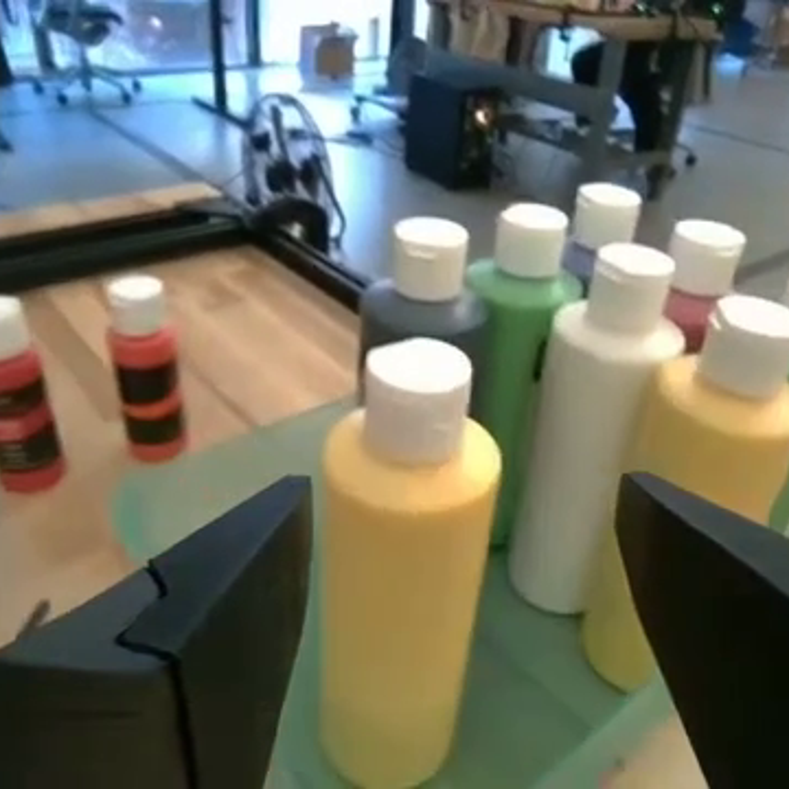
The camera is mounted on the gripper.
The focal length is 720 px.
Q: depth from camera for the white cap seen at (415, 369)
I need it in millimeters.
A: 180 millimeters
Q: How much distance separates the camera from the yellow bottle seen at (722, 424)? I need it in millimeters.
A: 221 millimeters
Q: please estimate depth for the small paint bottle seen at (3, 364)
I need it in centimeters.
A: 32.8 centimeters
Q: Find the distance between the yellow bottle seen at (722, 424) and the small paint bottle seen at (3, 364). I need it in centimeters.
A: 30.6 centimeters
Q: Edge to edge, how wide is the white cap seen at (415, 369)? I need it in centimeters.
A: 2.6 centimeters
